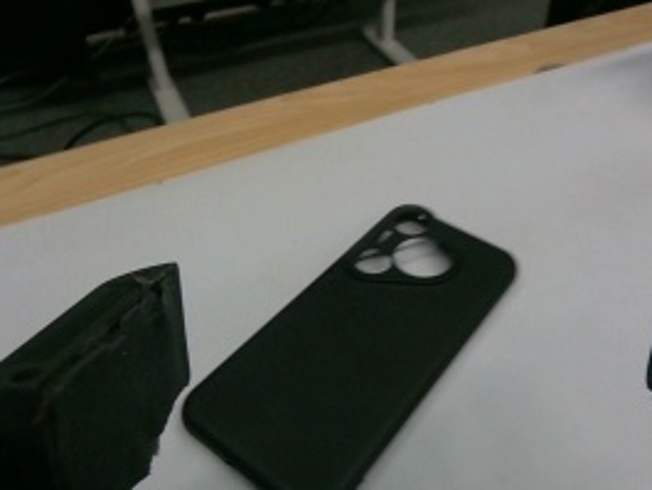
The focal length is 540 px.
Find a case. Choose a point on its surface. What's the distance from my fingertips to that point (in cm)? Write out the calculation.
Where the fingertips would meet: pixel (414, 309), depth ≈ 11.4 cm
Case: pixel (353, 353), depth ≈ 23.1 cm
Forward = object depth - fingertip depth = 23.1 - 11.4 = 11.7 cm
Right of the fingertips ≈ -1.7 cm
Down from the fingertips ≈ 2.7 cm
Straight-line distance = √(forward² + right² + down²) = √(11.7² + (-1.7)² + 2.7²) = 12.1 cm
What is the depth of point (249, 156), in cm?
34.6
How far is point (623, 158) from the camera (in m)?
0.349
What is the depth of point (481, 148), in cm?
35.4
